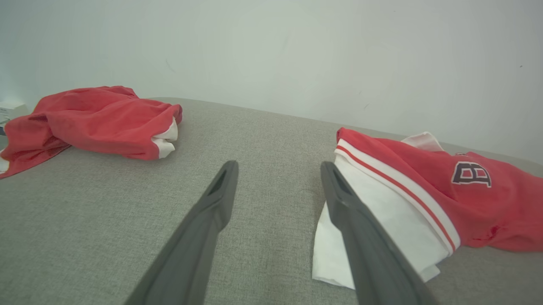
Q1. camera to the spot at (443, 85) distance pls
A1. Depth: 56.7 cm.

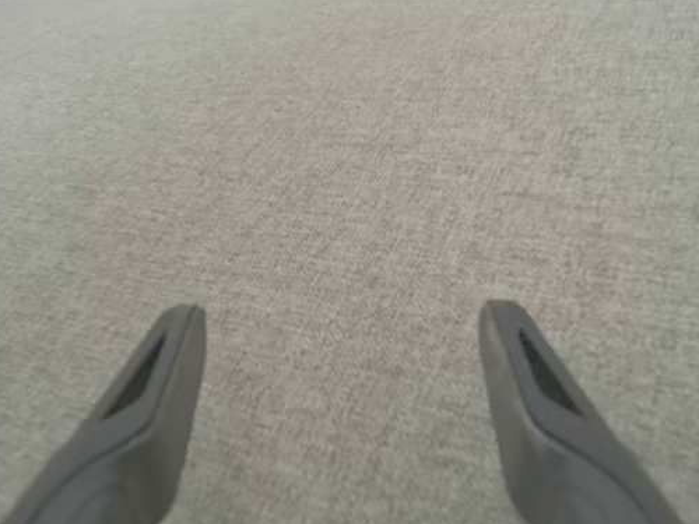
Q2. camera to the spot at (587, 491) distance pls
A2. Depth: 7.3 cm.

